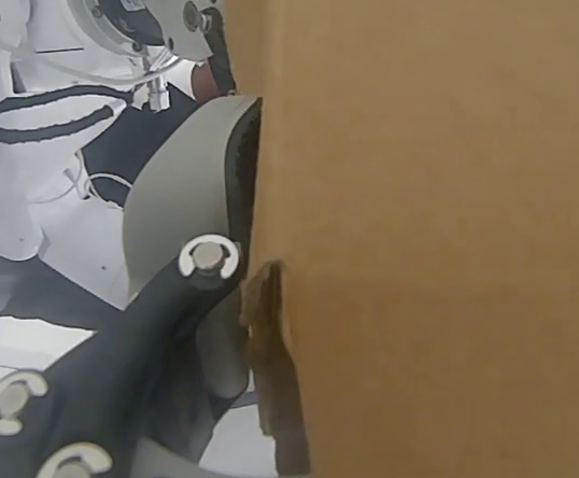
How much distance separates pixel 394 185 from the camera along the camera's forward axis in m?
0.078

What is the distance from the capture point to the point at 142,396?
76mm

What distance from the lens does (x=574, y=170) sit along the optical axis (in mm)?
80

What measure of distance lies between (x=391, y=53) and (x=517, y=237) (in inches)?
1.53

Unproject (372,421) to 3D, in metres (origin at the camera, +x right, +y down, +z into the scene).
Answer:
(0.010, 0.021, 0.066)

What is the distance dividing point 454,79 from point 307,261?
4.3 centimetres

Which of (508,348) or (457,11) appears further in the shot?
(457,11)

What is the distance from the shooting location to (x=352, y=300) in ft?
0.232

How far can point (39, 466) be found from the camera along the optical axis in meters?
0.071

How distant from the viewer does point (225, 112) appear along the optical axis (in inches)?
4.36

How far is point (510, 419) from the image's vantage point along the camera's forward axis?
6.6cm

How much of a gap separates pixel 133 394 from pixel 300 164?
0.041m

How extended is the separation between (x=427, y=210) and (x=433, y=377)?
0.023m

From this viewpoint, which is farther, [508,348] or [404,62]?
[404,62]

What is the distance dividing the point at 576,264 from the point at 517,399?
0.068 feet

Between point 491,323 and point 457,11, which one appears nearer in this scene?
point 491,323

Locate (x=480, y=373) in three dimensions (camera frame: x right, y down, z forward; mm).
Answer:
(24, 16, 68)

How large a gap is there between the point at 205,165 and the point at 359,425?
5.8 centimetres

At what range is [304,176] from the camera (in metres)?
0.078

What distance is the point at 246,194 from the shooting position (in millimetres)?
104

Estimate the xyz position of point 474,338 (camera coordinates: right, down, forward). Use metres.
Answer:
(0.023, 0.012, 0.069)
